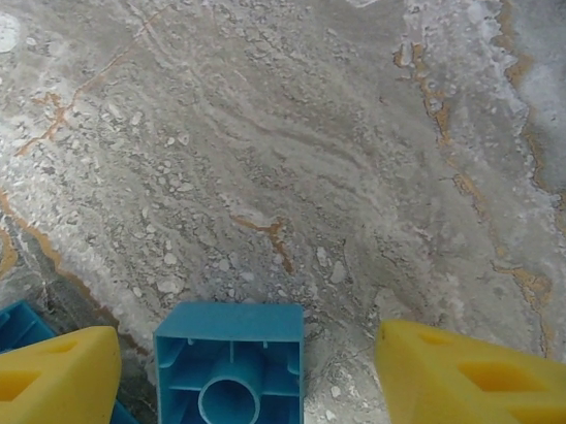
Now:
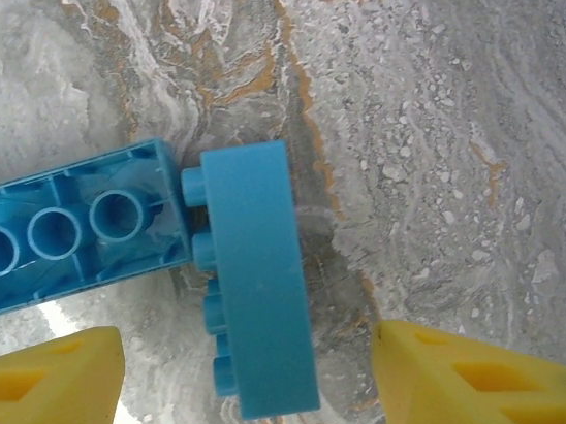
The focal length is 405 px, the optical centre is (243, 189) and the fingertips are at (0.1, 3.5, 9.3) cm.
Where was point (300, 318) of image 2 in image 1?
out of view
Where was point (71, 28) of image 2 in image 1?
out of view
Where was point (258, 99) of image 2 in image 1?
[14, 276]
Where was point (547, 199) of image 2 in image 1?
[352, 234]
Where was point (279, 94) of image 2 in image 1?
[28, 262]
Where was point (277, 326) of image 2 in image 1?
out of view
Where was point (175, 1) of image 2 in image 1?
out of view
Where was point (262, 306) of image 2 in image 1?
out of view
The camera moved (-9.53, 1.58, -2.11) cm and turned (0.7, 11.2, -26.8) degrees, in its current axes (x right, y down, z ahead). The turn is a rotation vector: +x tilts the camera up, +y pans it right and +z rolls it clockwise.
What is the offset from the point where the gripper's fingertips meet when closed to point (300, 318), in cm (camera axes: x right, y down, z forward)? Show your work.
Match in image 1: out of view, so can't triangulate
Depth by eye: about 9.2 cm
Right of the camera = (x - centre x) * depth / focal length = (300 - 243) * 9.2 / 405 = 1.3 cm
Down from the camera = (y - centre y) * depth / focal length = (318 - 189) * 9.2 / 405 = 2.9 cm
Offset = (right, down, depth) - fingertips = (1.3, 2.9, 9.2) - (0.1, 3.5, 9.3) = (1.2, -0.6, -0.1) cm
Between the fingers? yes
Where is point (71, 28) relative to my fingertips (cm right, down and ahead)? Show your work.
Match in image 1: out of view, so can't triangulate
Depth by eye: about 11.8 cm
Right of the camera = (x - centre x) * depth / focal length = (71 - 243) * 11.8 / 405 = -5.0 cm
Down from the camera = (y - centre y) * depth / focal length = (28 - 189) * 11.8 / 405 = -4.7 cm
Offset = (right, down, depth) - fingertips = (-5.0, -4.7, 11.8) - (0.1, 3.5, 9.3) = (-5.1, -8.2, 2.5) cm
Between the fingers? no
